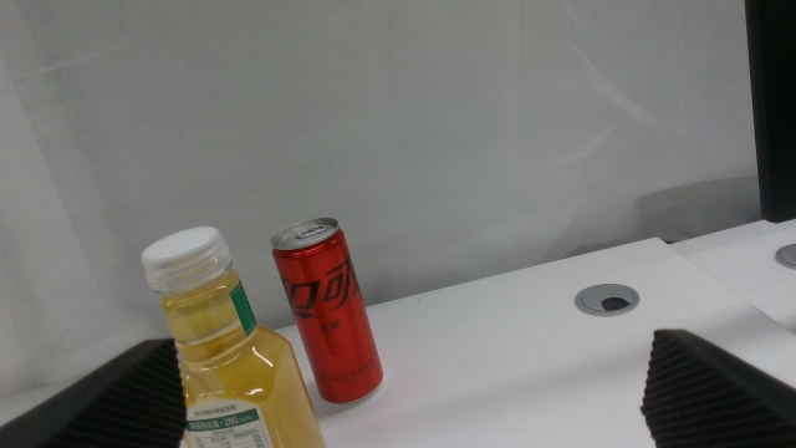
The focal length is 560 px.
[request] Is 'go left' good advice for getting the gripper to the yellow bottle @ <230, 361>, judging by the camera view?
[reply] yes
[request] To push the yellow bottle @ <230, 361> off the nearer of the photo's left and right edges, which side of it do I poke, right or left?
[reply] right
